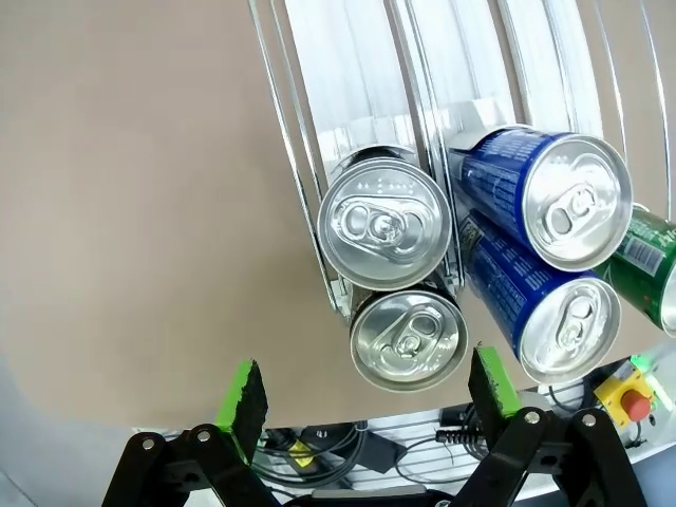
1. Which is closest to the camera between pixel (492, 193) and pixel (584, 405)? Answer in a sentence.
Pixel (492, 193) is in front.
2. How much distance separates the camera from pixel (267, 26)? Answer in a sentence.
It's roughly 23.3 cm from the lens.
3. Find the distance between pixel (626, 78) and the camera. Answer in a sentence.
Pixel (626, 78) sits about 21.9 cm away.
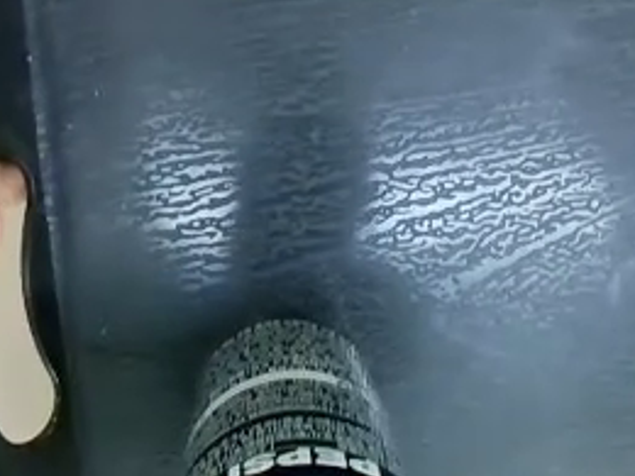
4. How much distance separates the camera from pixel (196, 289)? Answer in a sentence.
It's roughly 27.9 cm from the lens.
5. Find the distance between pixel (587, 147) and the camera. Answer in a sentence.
Pixel (587, 147) sits about 27.8 cm away.
